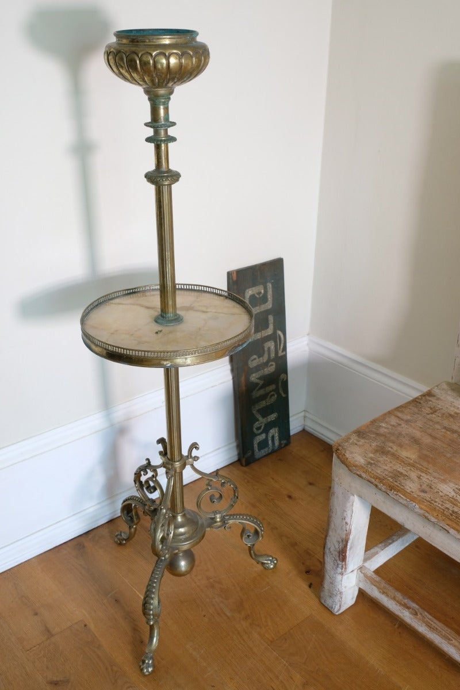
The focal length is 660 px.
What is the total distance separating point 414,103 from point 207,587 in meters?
1.46

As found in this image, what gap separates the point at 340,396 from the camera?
2340mm

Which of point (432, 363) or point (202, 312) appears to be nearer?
point (202, 312)

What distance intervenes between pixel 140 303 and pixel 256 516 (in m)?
0.85

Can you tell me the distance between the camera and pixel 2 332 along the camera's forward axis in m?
1.66

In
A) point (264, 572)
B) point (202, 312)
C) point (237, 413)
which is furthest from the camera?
point (237, 413)

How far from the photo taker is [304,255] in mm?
2279

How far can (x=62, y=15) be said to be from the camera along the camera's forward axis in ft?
4.94

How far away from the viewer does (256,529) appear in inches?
73.0

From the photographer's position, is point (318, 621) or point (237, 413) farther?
point (237, 413)

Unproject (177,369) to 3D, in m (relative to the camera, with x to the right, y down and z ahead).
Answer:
(-0.12, 0.06, 1.53)

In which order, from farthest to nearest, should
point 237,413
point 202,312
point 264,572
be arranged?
1. point 237,413
2. point 264,572
3. point 202,312

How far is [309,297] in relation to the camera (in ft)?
7.75

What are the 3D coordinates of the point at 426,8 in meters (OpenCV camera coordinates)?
(0.52, -0.89, 1.74)

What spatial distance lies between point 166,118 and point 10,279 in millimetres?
575

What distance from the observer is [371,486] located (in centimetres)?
149

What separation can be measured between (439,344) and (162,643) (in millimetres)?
1134

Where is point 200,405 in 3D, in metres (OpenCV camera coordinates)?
(-0.09, 0.20, 2.15)

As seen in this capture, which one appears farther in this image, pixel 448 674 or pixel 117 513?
pixel 117 513

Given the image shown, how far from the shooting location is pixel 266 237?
214 centimetres

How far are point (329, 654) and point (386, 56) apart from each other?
161 cm

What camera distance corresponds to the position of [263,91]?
1.94 m

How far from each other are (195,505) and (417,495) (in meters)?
0.90
